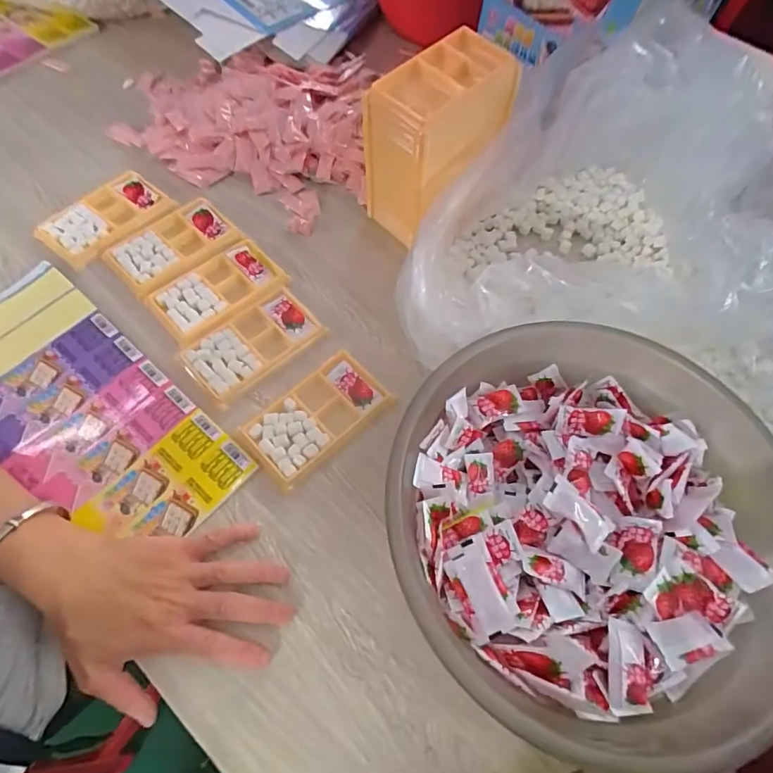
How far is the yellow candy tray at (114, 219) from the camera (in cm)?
51.4
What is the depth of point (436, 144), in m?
0.431
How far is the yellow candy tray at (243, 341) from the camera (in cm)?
44.8
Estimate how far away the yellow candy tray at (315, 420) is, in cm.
42.1
